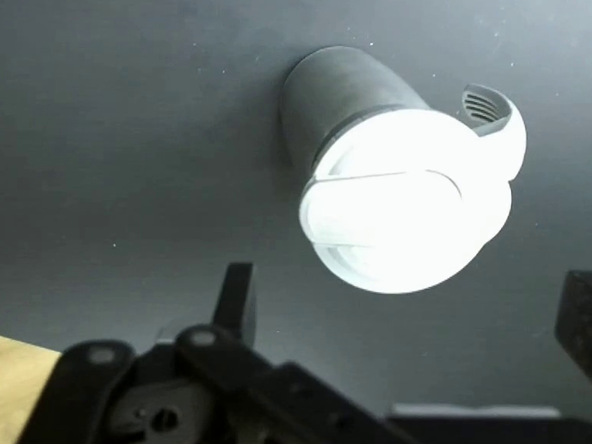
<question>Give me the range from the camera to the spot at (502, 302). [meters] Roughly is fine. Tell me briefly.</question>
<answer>The camera sees the spot at (502, 302) at a depth of 0.56 meters.</answer>
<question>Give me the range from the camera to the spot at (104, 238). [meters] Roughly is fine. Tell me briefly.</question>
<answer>The camera sees the spot at (104, 238) at a depth of 0.51 meters.</answer>
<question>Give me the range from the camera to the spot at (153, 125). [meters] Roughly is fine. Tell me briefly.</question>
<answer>The camera sees the spot at (153, 125) at a depth of 0.47 meters.</answer>
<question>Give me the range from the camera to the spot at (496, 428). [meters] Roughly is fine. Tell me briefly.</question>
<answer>The camera sees the spot at (496, 428) at a depth of 0.09 meters.</answer>
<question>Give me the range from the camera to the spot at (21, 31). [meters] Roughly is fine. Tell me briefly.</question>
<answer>The camera sees the spot at (21, 31) at a depth of 0.43 meters.</answer>
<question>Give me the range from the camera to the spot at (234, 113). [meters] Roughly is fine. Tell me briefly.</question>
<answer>The camera sees the spot at (234, 113) at a depth of 0.47 meters.</answer>
